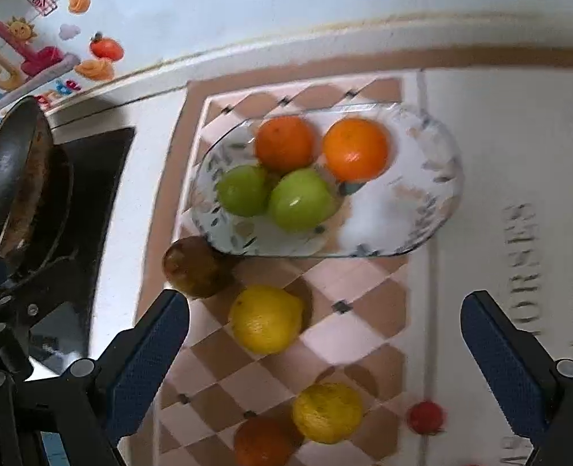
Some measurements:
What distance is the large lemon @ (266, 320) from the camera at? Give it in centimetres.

Approximately 28.5 cm

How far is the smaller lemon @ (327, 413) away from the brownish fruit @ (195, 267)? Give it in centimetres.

Approximately 17.7 cm

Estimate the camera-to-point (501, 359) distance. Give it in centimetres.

Approximately 7.8 cm

